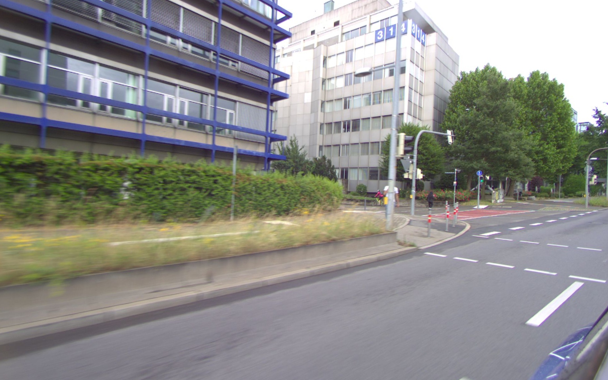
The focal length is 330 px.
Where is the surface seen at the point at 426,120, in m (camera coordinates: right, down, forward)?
(16.58, -9.18, 45.76)

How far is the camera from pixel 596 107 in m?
46.0

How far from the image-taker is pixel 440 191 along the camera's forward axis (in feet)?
120

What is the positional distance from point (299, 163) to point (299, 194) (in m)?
31.4

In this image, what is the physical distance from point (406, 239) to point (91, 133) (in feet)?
43.6

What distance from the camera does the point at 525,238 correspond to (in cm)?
1065

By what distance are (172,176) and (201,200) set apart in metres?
1.31

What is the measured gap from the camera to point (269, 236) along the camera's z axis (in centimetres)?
631

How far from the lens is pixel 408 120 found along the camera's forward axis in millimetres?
42336

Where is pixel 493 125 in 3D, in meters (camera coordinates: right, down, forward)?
(20.01, -6.57, 35.84)

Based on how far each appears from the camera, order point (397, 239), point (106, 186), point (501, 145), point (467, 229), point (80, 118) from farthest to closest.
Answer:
1. point (501, 145)
2. point (80, 118)
3. point (467, 229)
4. point (106, 186)
5. point (397, 239)

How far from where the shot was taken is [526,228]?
1378 centimetres

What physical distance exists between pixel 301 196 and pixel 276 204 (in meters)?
1.81

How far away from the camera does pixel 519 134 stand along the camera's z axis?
120ft

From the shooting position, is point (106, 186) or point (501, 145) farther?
point (501, 145)

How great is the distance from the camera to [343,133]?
4840cm

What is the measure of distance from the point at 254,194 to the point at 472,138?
3260cm

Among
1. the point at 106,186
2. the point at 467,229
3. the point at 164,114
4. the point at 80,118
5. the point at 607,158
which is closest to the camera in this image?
the point at 106,186

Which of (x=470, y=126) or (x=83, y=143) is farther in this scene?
(x=470, y=126)

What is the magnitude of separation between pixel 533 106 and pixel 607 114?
11.5 meters

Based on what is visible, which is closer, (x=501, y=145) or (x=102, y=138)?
(x=102, y=138)

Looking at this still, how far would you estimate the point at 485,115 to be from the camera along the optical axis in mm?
35868

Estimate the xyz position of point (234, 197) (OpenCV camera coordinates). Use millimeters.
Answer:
(-2750, 284, 13046)
